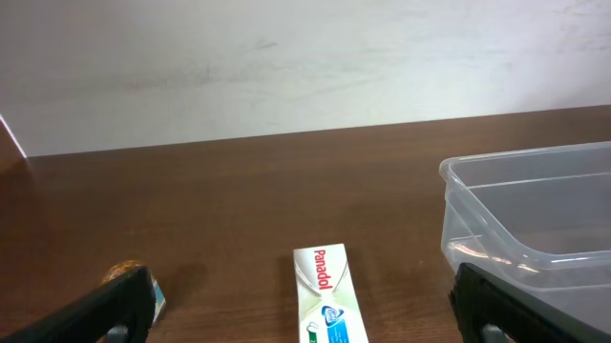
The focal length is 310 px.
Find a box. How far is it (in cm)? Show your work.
Pixel: (329, 312)
Edges: (298, 297), (354, 293)
Span in pixels = √((354 - 298)² + (297 - 293)²) = 56 px
True span ≈ 4.6 cm
Depth = focal length × true span / span in pixels = 310 × 4.6 / 56 = 25.5 cm
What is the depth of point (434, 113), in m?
0.617
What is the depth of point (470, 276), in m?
0.086
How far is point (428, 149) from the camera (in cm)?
52.0
